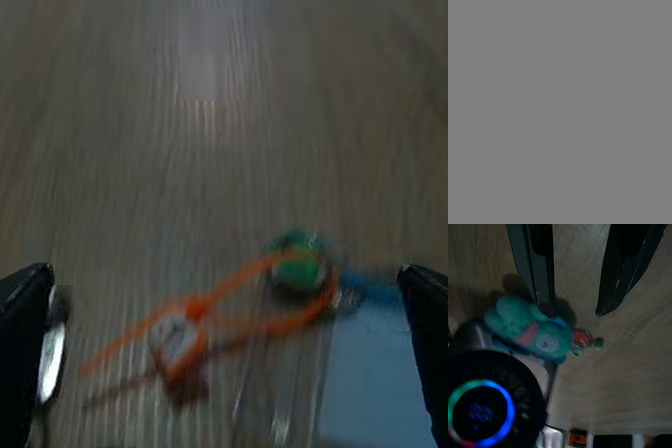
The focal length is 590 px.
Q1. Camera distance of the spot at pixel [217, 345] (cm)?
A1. 18.0 cm.

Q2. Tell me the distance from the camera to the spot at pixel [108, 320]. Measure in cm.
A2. 18.4 cm from the camera.

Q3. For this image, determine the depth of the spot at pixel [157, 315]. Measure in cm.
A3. Somewhere near 18.6 cm.

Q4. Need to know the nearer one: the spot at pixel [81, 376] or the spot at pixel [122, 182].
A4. Closer: the spot at pixel [81, 376]

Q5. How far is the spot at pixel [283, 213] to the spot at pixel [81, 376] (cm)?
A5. Just about 9.2 cm.

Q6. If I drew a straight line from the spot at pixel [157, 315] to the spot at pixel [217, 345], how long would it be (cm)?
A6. roughly 2.1 cm

